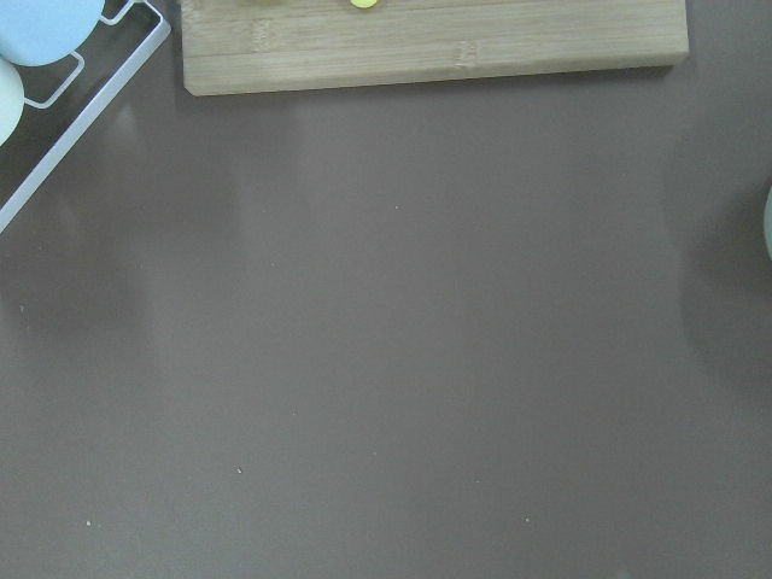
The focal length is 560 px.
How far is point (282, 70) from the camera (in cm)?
36.6
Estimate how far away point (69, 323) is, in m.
0.384
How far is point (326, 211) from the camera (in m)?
0.380
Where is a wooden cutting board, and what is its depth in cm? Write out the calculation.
Position in the image: (243, 45)
Edge pixels: (183, 47), (688, 47)
Apparent span = 688 - 183 = 505 px
Physical span ≈ 32.8 cm
Distance = focal length × physical span / apparent span = 560 × 32.8 / 505 = 36.4 cm
